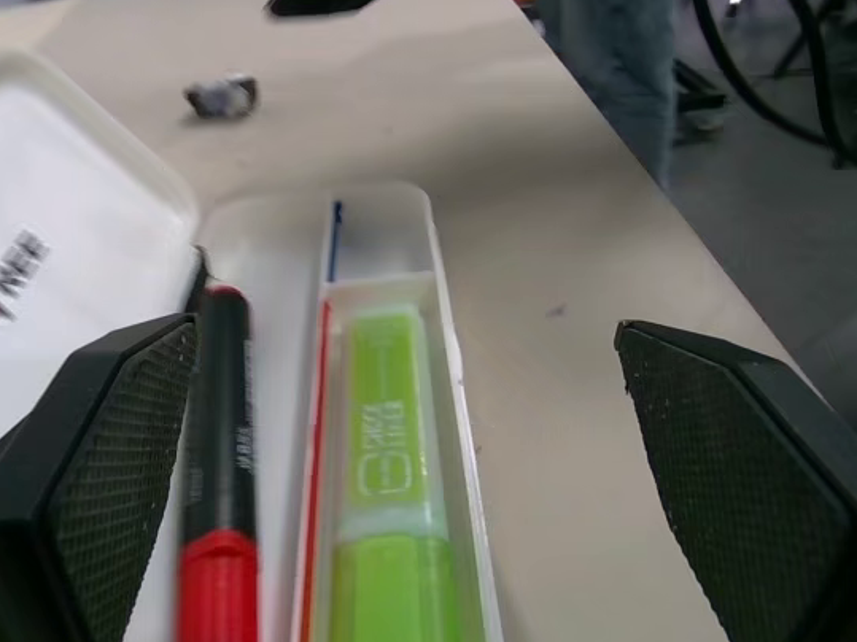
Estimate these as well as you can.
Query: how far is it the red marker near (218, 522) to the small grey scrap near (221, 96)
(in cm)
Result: Close to 25.7 centimeters.
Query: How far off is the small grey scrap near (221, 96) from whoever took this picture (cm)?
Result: 34.1 centimeters.
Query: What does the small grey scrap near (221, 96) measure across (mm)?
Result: Roughly 21 millimeters.
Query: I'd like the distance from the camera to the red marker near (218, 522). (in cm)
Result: Close to 14.9 centimeters.
